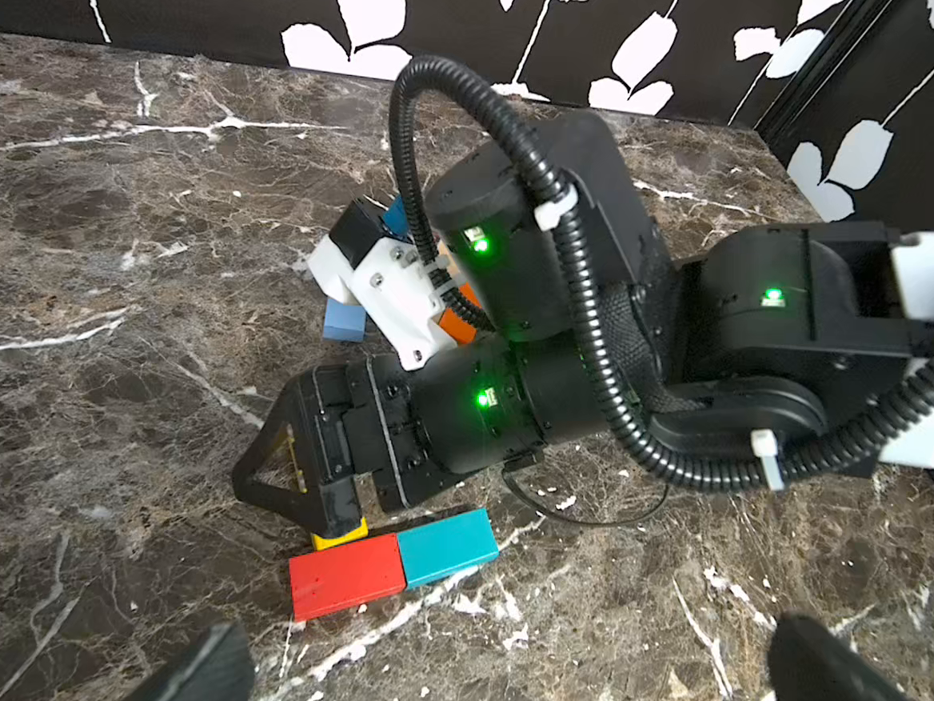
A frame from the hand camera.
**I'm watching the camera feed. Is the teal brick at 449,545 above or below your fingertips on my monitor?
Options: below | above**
above

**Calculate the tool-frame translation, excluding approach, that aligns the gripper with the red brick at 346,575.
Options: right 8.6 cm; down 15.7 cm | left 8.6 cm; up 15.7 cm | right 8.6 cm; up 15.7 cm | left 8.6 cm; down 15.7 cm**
left 8.6 cm; down 15.7 cm

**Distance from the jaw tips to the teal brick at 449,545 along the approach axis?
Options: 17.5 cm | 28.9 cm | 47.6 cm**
17.5 cm

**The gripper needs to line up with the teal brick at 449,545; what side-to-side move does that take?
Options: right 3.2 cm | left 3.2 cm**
left 3.2 cm

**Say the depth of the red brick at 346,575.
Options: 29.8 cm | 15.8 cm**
29.8 cm

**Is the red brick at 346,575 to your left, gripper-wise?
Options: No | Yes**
Yes

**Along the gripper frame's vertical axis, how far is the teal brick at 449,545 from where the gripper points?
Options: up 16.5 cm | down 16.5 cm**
down 16.5 cm

